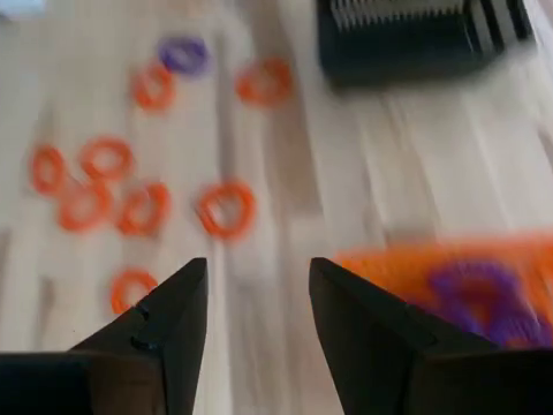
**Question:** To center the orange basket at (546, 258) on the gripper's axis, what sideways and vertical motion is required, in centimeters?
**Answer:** Right: 19.6 centimeters and down: 6.0 centimeters

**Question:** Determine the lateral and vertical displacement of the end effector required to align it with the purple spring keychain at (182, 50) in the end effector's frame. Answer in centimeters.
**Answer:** Left: 6.4 centimeters and up: 7.5 centimeters

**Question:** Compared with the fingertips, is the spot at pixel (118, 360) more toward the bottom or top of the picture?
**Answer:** Bottom

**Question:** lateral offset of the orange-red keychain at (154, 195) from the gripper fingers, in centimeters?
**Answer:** Left: 8.2 centimeters

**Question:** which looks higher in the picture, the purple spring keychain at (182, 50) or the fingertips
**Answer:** The purple spring keychain at (182, 50)

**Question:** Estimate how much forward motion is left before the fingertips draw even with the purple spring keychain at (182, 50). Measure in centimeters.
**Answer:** Around 36.0 centimeters

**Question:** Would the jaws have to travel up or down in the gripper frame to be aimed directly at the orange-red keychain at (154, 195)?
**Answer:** Down

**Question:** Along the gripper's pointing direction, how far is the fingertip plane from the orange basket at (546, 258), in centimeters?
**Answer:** Around 11.8 centimeters

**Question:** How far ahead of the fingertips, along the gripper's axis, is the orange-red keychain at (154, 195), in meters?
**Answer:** Around 0.243 meters

